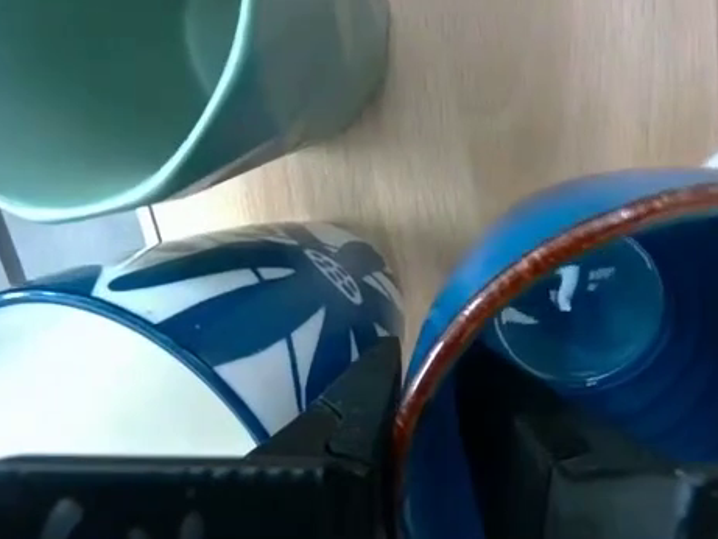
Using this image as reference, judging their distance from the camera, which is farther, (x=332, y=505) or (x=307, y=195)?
(x=307, y=195)

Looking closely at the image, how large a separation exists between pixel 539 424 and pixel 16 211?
90 millimetres

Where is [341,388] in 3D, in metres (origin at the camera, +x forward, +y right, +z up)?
(0.079, -0.003, -0.019)

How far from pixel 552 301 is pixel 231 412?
9.8 cm

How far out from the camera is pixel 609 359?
0.139 meters

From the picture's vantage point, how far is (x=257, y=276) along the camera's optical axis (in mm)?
115

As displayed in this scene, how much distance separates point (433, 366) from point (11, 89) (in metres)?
0.102

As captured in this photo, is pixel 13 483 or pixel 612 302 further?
pixel 612 302

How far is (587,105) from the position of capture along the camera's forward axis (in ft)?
0.463

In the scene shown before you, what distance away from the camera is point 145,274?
9.7 cm

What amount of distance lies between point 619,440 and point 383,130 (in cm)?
12.3

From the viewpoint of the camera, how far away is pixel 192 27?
16.7cm

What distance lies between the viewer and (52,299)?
8.4 centimetres

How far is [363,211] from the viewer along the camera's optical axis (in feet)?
0.564

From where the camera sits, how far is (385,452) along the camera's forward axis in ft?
0.218

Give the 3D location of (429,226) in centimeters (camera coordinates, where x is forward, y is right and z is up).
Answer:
(16.6, 2.3, 1.4)

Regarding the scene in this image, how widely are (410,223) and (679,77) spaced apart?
0.286 feet

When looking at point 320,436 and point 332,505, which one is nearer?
point 332,505

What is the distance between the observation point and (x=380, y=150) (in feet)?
0.540

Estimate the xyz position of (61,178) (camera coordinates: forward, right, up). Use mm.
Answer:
(98, -56, 17)

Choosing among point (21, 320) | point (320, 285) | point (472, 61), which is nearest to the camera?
point (21, 320)

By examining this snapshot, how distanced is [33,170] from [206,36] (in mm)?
93

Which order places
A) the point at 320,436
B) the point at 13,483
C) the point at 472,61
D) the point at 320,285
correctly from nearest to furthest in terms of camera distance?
the point at 13,483 < the point at 320,436 < the point at 320,285 < the point at 472,61
